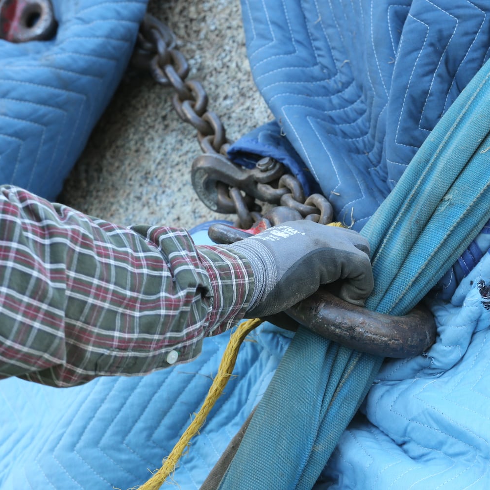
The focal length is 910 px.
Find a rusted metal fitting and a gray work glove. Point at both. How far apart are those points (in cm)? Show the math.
Rusted metal fitting: pixel (343, 312), depth ≈ 89.4 cm
Gray work glove: pixel (305, 264), depth ≈ 86.6 cm
Offset across the image ≈ 6.0 cm
Depth offset = 89.4 - 86.6 = 2.8 cm
Straight-line distance = √(offset across the image² + depth offset²) = √(6.0² + 2.8²) = 6.6 cm
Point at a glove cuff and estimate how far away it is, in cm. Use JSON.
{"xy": [257, 269], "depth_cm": 84.6}
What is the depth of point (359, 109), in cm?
113.9
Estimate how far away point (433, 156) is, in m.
0.923
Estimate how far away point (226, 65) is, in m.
1.333
